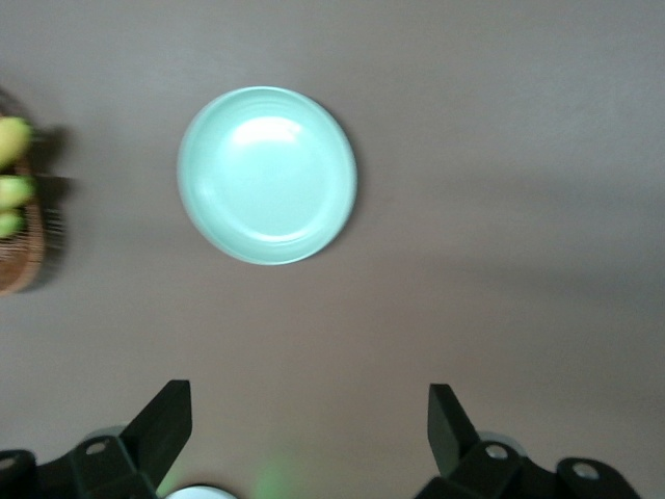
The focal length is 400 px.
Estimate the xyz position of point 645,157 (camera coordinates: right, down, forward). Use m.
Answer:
(0.331, -0.103, 0.426)

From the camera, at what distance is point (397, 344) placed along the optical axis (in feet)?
1.718

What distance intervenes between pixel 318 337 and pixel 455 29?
0.390 metres

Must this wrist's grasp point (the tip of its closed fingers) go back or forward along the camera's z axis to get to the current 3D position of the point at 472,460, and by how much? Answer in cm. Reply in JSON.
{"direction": "back", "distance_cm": 6.2}

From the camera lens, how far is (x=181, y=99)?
460mm

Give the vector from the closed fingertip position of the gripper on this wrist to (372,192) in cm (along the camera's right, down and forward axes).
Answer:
(5.3, -13.3, 30.4)

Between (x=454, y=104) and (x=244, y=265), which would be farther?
(x=244, y=265)

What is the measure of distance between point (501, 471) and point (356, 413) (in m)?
0.496

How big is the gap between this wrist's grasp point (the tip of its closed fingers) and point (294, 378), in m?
0.410

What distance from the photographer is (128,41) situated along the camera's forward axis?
0.447 meters

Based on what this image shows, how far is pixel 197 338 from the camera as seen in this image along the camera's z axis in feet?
1.819

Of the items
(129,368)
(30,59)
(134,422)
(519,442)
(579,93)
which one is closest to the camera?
(134,422)

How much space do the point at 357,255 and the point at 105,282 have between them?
0.345 m

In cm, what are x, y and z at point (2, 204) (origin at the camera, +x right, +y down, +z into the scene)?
(-38.2, -5.7, 45.8)

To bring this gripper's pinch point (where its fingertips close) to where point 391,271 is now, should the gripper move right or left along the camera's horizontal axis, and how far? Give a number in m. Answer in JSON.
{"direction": "right", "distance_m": 0.078}

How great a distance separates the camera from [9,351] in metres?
0.597

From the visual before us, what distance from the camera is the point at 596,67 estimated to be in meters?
0.406

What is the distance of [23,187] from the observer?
45.4 centimetres

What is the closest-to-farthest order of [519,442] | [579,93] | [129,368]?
[579,93]
[519,442]
[129,368]

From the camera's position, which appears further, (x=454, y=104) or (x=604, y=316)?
(x=604, y=316)

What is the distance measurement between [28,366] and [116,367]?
0.472 ft

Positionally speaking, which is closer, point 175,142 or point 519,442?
point 175,142

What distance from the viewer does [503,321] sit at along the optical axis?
49.8cm

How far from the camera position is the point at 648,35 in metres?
0.394

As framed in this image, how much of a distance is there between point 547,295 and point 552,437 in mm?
209

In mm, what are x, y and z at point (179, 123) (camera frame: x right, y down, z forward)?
(-183, -153, 469)

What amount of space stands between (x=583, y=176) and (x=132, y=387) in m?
0.657
